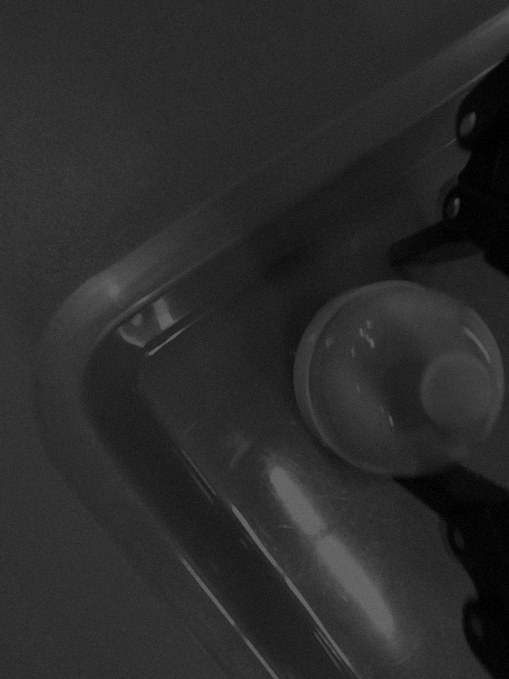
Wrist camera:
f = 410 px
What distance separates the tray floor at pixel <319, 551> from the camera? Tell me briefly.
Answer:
0.15 m.
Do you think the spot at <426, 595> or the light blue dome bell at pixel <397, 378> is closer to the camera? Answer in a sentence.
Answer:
It looks like the light blue dome bell at pixel <397, 378> is nearer.
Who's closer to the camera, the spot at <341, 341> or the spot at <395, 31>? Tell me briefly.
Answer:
Closer: the spot at <341, 341>
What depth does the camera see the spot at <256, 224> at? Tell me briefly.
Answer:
About 0.11 m from the camera.
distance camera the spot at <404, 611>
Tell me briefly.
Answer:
Approximately 0.15 m.
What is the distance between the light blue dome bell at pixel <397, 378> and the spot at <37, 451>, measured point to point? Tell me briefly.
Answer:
About 0.11 m.
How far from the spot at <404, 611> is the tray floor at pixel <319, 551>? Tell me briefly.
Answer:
Just about 0.04 m.
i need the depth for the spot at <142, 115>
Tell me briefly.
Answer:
0.14 m.
